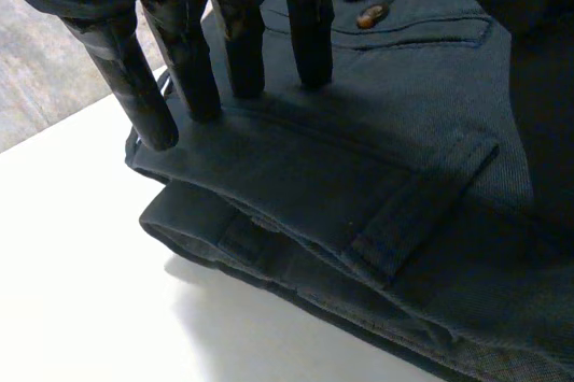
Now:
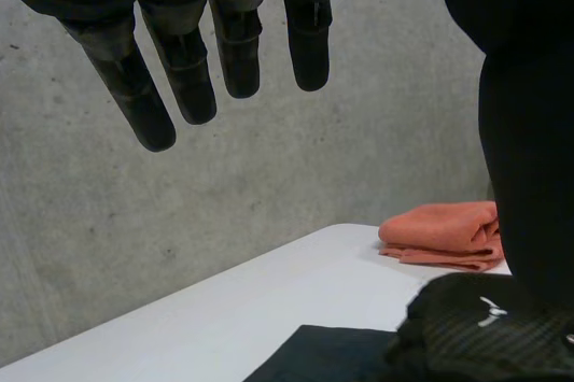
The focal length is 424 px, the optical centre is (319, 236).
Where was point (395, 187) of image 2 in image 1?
out of view
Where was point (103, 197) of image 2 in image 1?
out of view
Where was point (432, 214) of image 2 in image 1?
out of view
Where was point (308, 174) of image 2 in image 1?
out of view
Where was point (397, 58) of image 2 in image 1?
out of view
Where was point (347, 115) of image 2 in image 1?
out of view
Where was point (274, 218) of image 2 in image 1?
out of view
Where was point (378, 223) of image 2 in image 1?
out of view
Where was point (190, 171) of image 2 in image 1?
out of view
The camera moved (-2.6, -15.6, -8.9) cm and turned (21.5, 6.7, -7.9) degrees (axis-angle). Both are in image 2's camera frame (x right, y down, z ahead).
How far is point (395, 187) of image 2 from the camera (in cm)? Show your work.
In image 1: out of view, so can't triangulate
Depth ≈ 123.7 cm
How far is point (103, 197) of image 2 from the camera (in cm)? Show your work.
In image 1: out of view, so can't triangulate
Depth ≈ 67.7 cm
